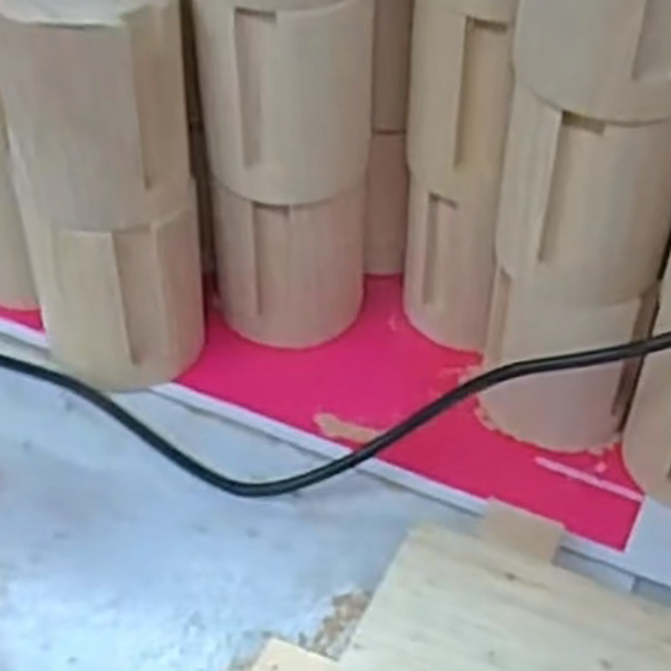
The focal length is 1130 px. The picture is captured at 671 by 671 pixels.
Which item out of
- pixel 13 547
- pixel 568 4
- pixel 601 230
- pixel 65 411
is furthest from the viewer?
pixel 65 411

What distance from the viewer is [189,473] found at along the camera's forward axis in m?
0.56

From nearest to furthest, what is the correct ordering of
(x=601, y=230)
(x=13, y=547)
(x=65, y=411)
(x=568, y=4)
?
(x=568, y=4), (x=601, y=230), (x=13, y=547), (x=65, y=411)

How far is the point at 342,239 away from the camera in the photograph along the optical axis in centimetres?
59.4

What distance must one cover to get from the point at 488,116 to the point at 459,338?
0.466 feet

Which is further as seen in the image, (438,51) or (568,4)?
(438,51)

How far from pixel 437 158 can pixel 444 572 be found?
0.665ft

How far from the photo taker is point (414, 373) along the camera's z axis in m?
0.61

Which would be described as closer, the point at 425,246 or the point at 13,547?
the point at 13,547

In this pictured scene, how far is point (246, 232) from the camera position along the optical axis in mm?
576

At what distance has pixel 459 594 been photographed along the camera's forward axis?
18.50 inches

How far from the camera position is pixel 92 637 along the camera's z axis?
1.614 feet

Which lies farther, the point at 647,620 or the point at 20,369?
the point at 20,369

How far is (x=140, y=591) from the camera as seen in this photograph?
0.51 metres

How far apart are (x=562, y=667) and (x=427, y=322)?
0.778 ft

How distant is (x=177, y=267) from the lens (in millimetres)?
573

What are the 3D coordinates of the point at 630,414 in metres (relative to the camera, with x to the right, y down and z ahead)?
(0.147, 0.039, 0.554)

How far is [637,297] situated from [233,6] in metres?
0.22

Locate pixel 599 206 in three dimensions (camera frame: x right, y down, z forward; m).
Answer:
(0.111, -0.054, 0.470)

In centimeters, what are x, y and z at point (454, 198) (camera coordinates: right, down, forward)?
(5.9, -6.8, 56.4)

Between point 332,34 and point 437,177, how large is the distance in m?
0.09

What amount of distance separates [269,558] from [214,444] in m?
0.07

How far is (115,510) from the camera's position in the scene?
1.783 feet
